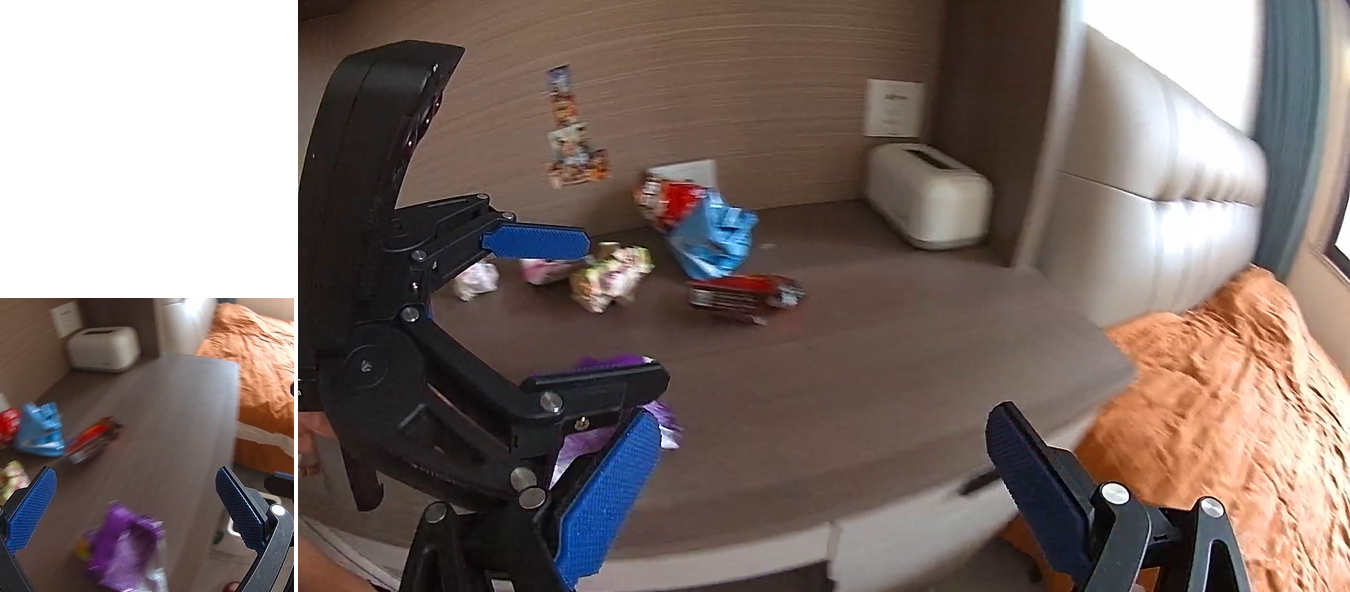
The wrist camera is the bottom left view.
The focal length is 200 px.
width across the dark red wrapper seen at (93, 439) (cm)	4.0
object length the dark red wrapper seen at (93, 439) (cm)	8.9
